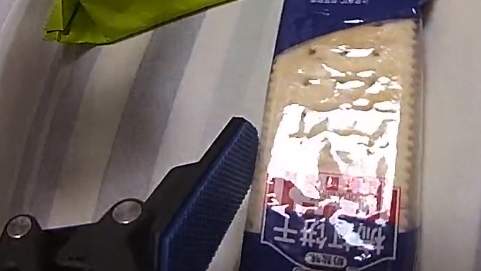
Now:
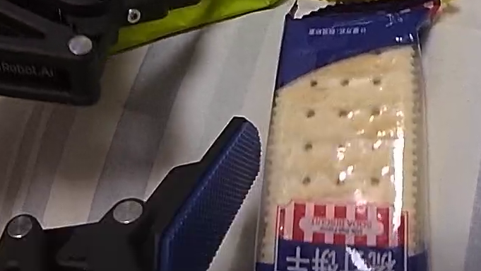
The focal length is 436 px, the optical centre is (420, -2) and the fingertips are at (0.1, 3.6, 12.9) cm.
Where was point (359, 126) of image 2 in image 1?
[356, 97]
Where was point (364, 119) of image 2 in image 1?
[361, 90]
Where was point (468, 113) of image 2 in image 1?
[473, 82]
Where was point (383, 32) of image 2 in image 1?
[385, 5]
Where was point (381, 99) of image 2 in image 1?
[380, 71]
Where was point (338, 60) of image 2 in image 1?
[338, 30]
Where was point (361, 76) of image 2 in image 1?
[361, 47]
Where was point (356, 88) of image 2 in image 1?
[355, 58]
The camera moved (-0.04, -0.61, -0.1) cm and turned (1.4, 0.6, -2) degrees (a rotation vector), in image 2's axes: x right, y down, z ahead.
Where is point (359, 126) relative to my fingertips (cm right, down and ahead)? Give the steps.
Same point in image 1: (356, 97)
Lens distortion: too large to triangulate
Depth ≈ 11.8 cm
Right of the camera = (x − centre x) × depth ÷ focal length = (359 − 420) × 11.8 ÷ 436 = -1.7 cm
Down from the camera = (y − centre y) × depth ÷ focal length = (126 − (-2)) × 11.8 ÷ 436 = 3.5 cm
Offset = (right, down, depth) − fingertips = (-1.7, 3.5, 11.8) − (0.1, 3.6, 12.9) = (-1.8, -0.1, -1.1) cm
Between the fingers? yes
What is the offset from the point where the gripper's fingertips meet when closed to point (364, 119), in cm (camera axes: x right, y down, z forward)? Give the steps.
Same point in image 1: (361, 90)
Lens distortion: small
Without the rotation = (361, 90) rotated by (-1.4, -0.6, 2) degrees = (353, 99)
Parallax in y = 99 − 119 = -20 px
Pixels from centre = 99 − (-2) = 101 px
Depth = (focal length × move down − pixels from centre × move ahead) ÷ parallax = (436 × (-0.61) − 101 × (-0.1)) ÷ (-20) = (-265.96 − (-10.1)) ÷ (-20) = -255.86 ÷ (-20) = 12.8 cm
Right of the camera ≈ -1.7 cm
Down from the camera ≈ 3.7 cm
Offset = (right, down, depth) − fingertips = (-1.7, 3.7, 12.8) − (0.1, 3.6, 12.9) = (-1.8, 0.1, -0.1) cm
Between the fingers? yes
